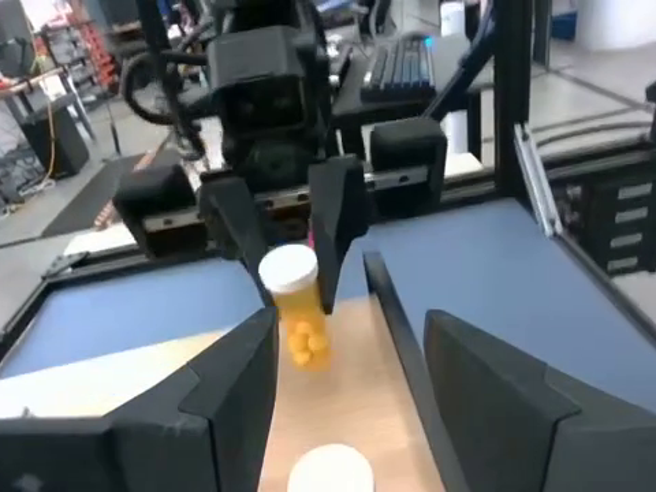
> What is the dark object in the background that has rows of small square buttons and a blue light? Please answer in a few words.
A computer keyboard
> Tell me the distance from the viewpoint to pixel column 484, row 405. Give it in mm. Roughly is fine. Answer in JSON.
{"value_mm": 77}
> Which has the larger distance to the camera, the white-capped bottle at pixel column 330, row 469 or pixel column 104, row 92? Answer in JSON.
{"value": "pixel column 104, row 92"}
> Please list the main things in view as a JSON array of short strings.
["black robotic gripper", "orange bottle with white lid", "round white object", "blue surface", "tan surface", "keyboard", "black frame"]
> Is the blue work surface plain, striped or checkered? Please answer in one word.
Plain
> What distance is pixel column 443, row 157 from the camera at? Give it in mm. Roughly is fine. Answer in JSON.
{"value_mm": 246}
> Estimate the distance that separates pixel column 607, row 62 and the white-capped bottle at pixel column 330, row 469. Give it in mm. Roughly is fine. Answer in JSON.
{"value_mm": 4537}
